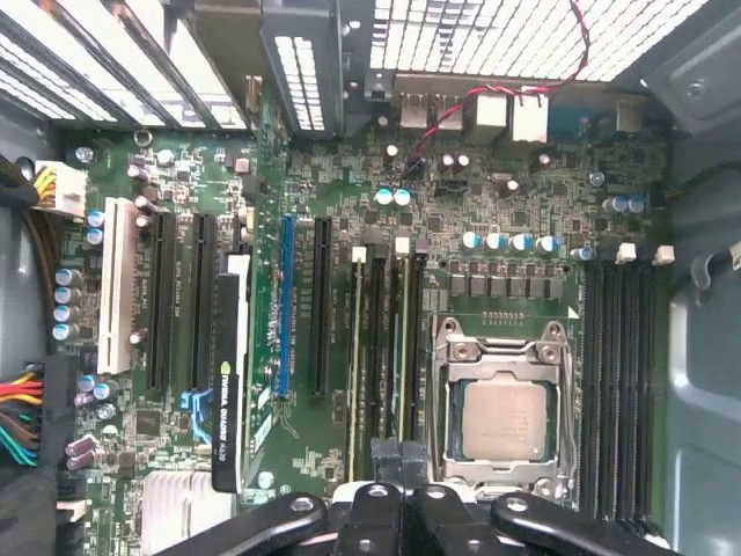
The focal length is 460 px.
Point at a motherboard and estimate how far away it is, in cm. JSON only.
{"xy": [258, 373], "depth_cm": 17.9}
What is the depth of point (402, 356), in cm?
23.7
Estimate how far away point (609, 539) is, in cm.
9.5
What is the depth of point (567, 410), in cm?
23.8
